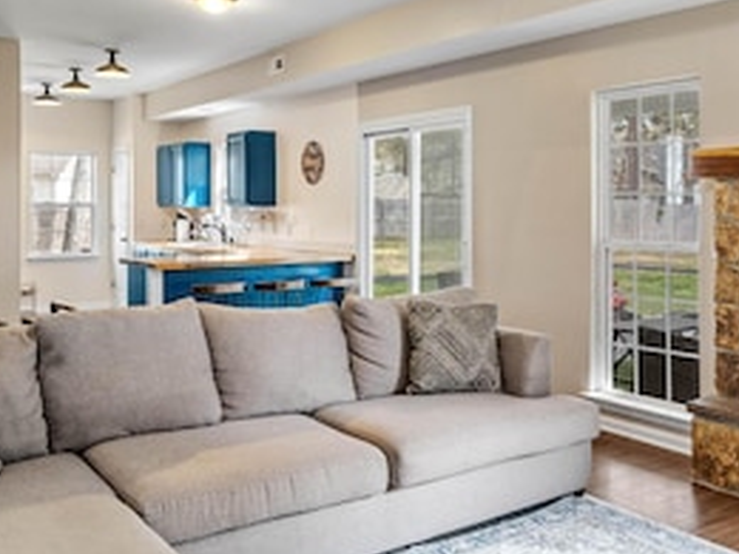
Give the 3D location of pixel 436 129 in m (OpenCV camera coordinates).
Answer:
(0.53, -1.14, 6.34)

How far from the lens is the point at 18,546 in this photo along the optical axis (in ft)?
7.57

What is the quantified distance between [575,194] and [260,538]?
3013 millimetres

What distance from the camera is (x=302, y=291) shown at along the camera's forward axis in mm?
7166

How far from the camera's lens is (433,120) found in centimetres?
628

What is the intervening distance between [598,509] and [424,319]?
3.72ft

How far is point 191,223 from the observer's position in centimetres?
985

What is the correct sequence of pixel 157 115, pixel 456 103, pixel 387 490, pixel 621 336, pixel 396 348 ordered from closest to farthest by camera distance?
pixel 387 490 < pixel 396 348 < pixel 621 336 < pixel 456 103 < pixel 157 115

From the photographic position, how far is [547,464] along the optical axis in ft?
12.1

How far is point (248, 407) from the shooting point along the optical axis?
3.59 meters

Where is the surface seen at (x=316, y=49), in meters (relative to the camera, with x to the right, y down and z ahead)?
(-0.39, -1.80, 6.53)

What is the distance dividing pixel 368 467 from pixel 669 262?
2356 millimetres

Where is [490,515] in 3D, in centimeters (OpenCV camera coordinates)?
(51, 96, 354)

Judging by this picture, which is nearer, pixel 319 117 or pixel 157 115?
pixel 319 117

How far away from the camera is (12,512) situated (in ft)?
8.41

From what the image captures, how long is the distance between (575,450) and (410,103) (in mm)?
3475

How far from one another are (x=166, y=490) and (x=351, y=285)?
4513 millimetres

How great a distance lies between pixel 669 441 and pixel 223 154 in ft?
19.6

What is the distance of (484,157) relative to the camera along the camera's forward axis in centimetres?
582

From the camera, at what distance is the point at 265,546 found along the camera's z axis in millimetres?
2995

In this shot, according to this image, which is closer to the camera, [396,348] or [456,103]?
[396,348]

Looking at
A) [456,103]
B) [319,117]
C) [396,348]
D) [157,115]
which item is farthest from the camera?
[157,115]

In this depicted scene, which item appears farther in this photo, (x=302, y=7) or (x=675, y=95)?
(x=302, y=7)
